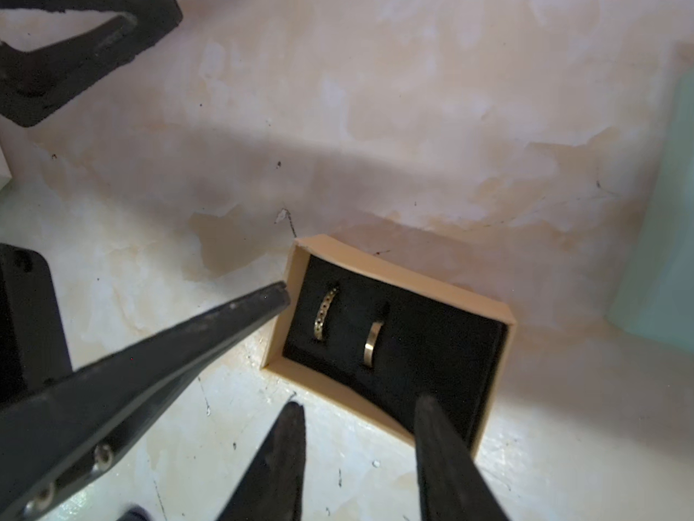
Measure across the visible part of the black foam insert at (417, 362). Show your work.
Physical span ≈ 7.1 cm
Edges: (293, 319), (488, 388)
Span in the image = √((488 − 293)² + (388 − 319)²) = 207 px
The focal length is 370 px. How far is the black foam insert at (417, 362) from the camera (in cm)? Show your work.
Distance = focal length × physical span / span in the image = 370 × 7.1 / 207 = 12.7 cm
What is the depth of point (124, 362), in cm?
7.7
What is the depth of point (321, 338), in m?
0.135
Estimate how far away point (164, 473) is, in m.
0.177
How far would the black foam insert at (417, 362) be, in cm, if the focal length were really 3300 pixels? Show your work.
Distance = focal length × physical span / span in the image = 3300 × 7.1 / 207 = 113.2 cm
